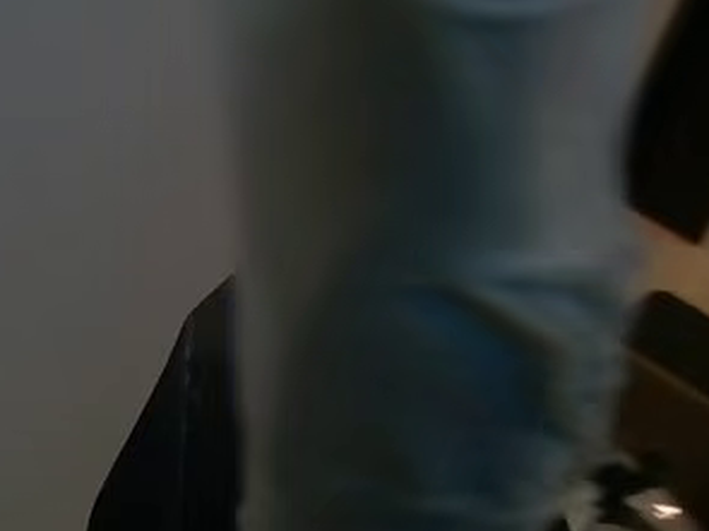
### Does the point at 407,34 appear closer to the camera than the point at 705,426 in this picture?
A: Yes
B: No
A

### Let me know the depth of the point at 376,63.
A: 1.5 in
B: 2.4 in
B

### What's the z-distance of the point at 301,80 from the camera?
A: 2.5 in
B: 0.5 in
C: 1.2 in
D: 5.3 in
A

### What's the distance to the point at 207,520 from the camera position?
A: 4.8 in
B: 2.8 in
B

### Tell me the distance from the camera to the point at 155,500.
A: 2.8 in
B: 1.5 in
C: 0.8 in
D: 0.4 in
A

